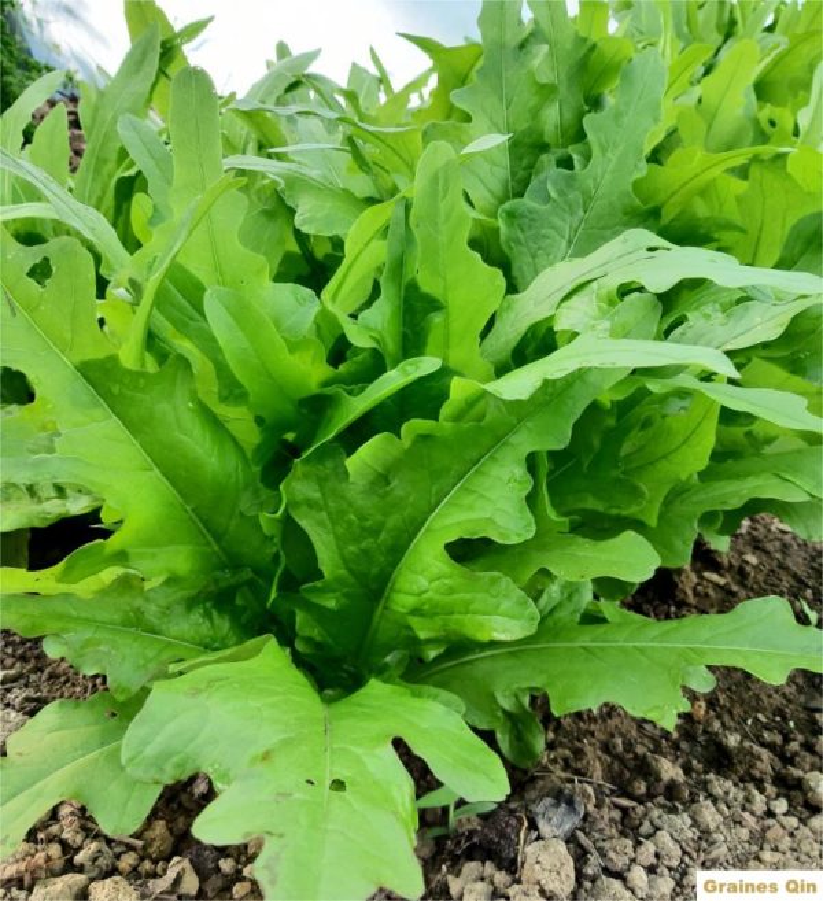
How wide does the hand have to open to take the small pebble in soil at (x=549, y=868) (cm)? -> 2.3
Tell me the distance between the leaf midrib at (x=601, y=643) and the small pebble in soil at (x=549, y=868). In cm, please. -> 9.6
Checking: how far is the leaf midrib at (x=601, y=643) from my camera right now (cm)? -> 60.9
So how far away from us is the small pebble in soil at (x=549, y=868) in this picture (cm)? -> 58.5
